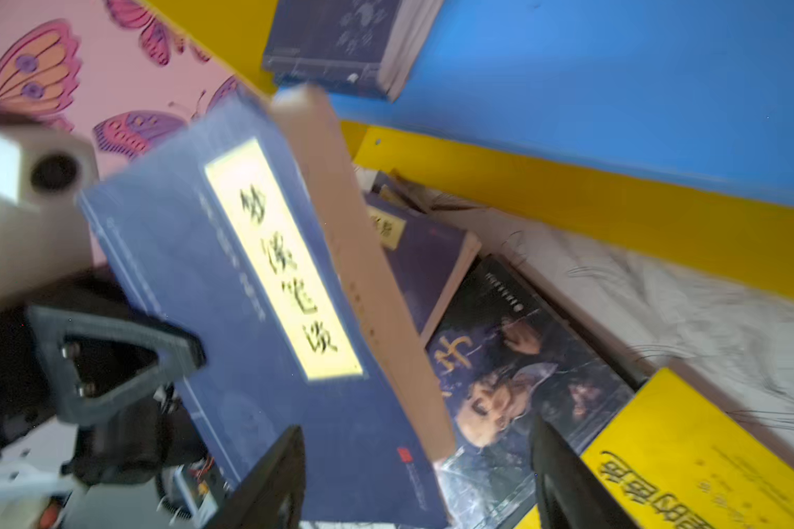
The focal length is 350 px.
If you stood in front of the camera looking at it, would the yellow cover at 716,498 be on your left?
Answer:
yes
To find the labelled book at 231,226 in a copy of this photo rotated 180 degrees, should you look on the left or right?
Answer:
right
